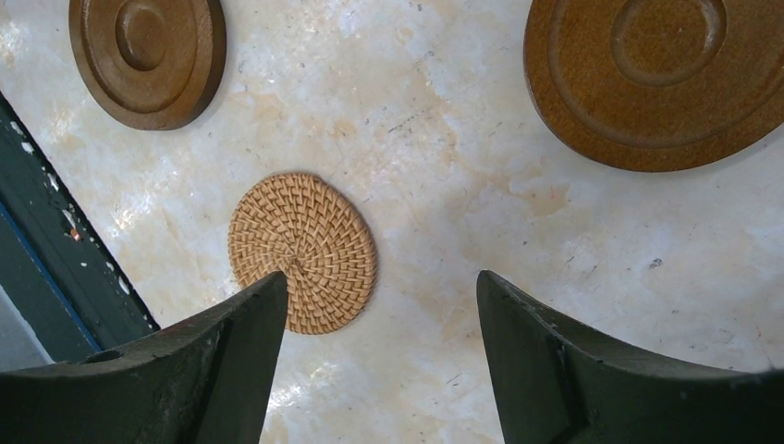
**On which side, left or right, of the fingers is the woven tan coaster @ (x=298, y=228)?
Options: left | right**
left

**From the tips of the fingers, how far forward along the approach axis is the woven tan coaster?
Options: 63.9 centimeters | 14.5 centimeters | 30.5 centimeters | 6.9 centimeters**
6.9 centimeters

